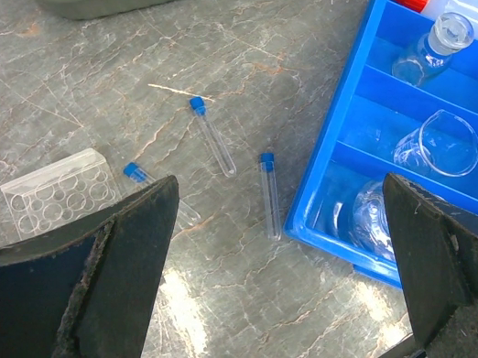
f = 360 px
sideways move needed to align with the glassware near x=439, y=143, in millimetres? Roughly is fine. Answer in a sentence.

The left/right gap between the gripper fingers and the glassware near x=439, y=143 measures 168 millimeters to the right.

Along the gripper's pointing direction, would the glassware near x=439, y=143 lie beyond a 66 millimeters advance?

yep

